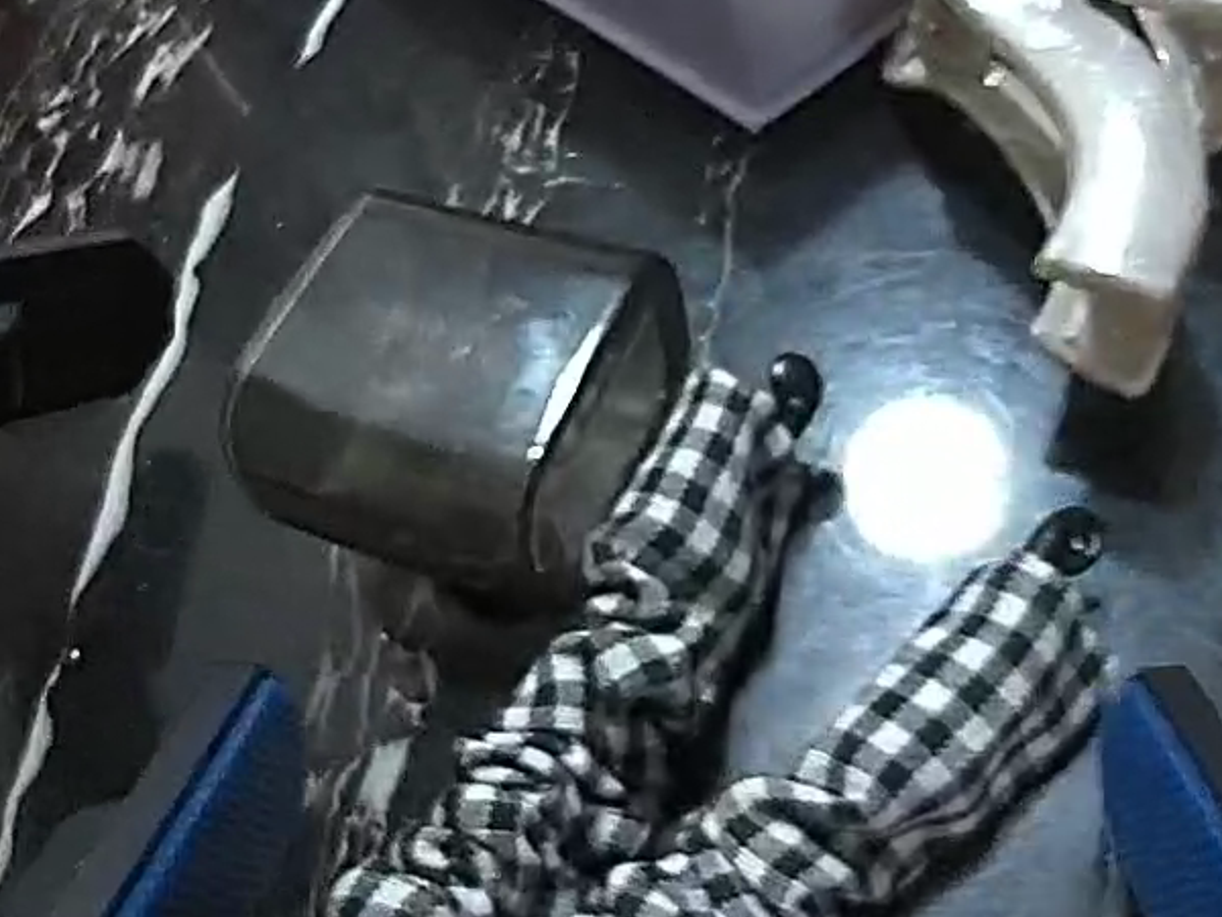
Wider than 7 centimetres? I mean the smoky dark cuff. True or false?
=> false
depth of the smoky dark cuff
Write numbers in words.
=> fourteen centimetres
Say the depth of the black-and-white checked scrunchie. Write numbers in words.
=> twelve centimetres
